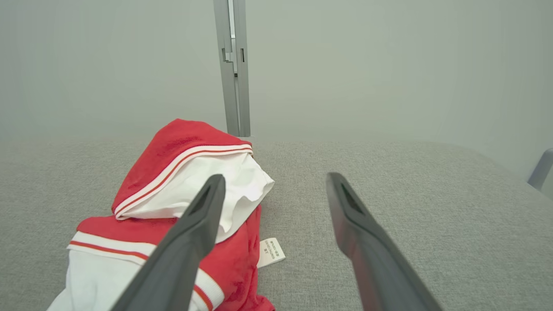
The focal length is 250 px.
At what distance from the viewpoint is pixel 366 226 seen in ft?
0.26

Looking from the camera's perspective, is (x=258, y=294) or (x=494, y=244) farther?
(x=494, y=244)

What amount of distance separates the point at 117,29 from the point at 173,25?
0.17m

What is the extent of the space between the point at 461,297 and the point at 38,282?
0.37m

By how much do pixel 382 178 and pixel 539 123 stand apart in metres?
0.74

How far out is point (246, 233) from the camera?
0.715 feet

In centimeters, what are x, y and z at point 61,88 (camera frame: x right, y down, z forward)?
(-69.6, -21.8, 77.3)

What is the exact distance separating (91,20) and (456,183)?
0.94 meters

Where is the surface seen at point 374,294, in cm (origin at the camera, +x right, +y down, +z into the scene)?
(2.5, 3.6, 6.4)

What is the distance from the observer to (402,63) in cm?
69.7

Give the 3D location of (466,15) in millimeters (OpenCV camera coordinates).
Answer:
(472, -349, 635)

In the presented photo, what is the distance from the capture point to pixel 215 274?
173 mm

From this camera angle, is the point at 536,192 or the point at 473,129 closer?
the point at 536,192

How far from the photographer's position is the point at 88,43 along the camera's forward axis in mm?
707

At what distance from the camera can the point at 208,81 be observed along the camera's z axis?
0.74 meters

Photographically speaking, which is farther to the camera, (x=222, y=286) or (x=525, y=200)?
(x=525, y=200)

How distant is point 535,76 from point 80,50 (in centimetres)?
129.2

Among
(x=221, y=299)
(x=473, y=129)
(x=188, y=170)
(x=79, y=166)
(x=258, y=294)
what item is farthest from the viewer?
(x=473, y=129)

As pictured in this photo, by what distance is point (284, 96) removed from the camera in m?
0.76

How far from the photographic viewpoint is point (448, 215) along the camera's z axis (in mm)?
300

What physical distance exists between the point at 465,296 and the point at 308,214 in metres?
0.16

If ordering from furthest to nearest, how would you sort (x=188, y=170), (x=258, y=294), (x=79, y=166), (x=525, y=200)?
(x=79, y=166)
(x=525, y=200)
(x=188, y=170)
(x=258, y=294)

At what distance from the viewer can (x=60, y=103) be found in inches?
31.45
